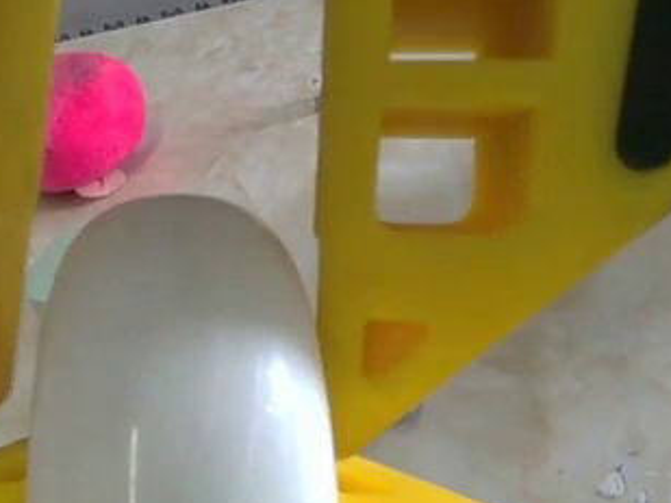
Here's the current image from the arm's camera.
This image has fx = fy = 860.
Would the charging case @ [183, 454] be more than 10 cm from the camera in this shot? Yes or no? No
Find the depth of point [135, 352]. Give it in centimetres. Its depth is about 5.7 cm.
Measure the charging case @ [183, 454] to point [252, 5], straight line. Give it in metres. Best guess: 0.601 m.
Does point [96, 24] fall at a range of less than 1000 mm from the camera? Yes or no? Yes
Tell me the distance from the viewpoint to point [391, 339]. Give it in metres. That's 0.071 m.
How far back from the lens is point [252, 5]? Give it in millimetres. I'd estimate 619 mm.
